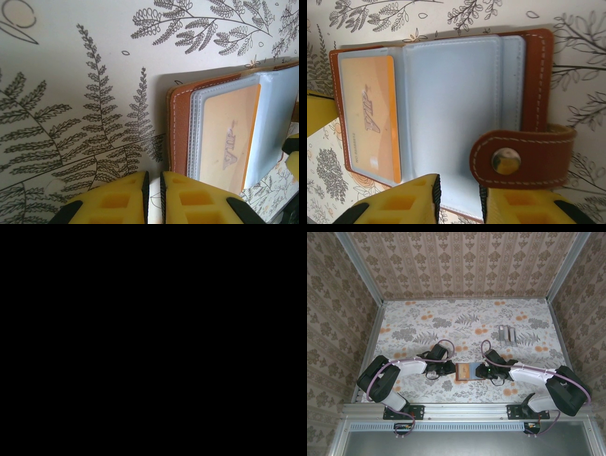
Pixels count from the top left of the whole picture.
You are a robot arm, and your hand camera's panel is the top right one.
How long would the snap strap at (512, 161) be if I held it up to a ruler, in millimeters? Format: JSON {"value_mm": 35}
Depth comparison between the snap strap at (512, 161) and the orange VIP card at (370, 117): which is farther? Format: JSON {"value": "orange VIP card"}
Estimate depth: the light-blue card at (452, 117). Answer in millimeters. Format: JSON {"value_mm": 95}
